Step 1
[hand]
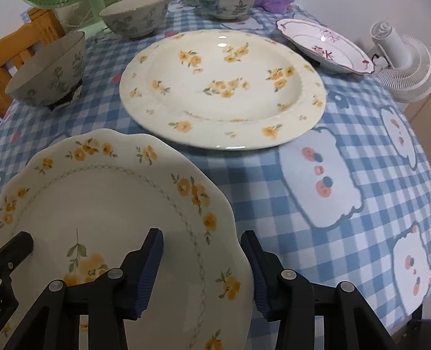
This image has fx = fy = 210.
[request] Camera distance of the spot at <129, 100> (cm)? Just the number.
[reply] 15.8
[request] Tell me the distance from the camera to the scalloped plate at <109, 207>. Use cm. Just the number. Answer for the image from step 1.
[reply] 12.8
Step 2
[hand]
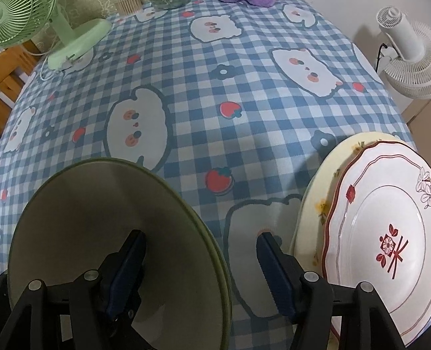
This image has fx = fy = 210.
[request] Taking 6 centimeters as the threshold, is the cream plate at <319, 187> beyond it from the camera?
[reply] yep
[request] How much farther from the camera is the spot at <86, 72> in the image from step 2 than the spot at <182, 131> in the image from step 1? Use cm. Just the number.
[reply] 12.4
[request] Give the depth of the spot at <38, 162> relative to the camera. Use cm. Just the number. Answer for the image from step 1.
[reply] 12.0
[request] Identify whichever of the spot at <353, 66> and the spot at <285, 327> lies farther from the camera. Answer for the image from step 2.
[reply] spot at <353, 66>
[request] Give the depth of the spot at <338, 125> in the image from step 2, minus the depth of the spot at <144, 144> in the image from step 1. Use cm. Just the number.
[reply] 6.4
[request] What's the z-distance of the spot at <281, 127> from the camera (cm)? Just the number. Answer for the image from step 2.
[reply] 19.5
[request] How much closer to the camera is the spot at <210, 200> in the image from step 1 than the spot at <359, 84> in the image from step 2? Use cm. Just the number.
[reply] 10.7
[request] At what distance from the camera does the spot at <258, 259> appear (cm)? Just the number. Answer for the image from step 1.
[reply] 8.5
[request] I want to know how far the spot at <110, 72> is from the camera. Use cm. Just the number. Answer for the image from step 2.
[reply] 25.3
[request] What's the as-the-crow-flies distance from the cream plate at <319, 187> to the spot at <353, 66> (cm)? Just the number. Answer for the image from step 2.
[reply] 24.9
